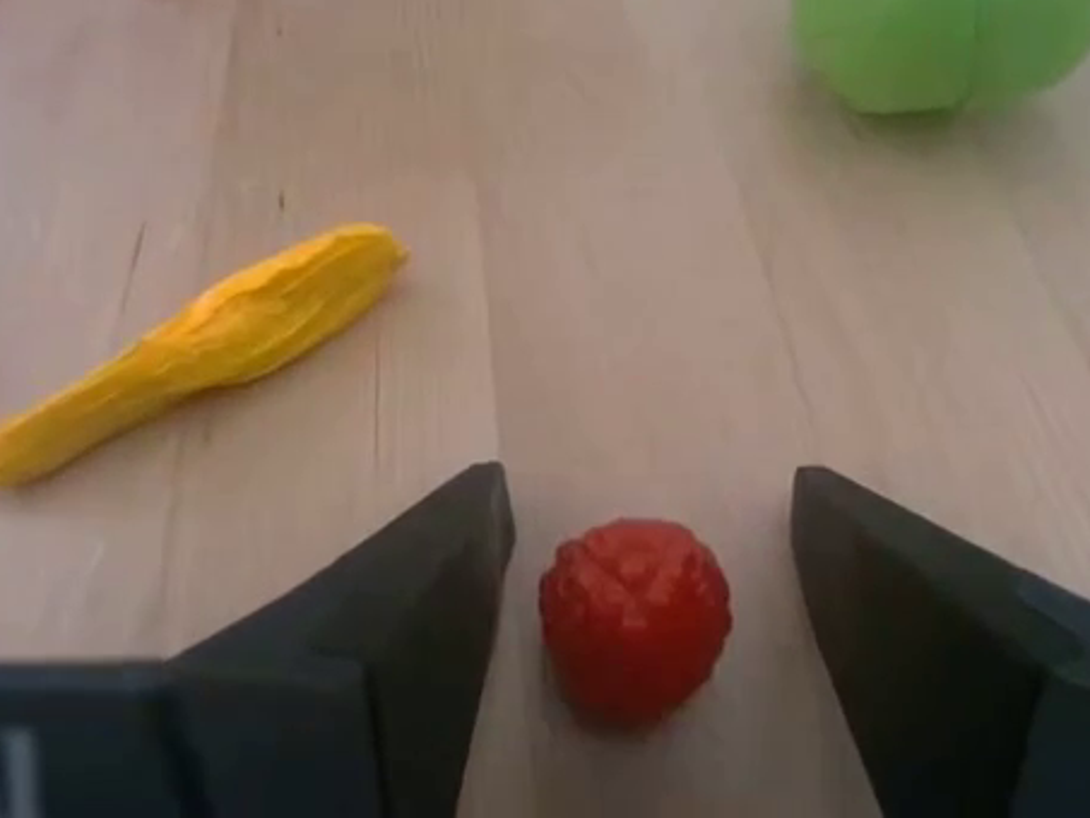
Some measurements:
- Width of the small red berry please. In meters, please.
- approximately 0.022 m
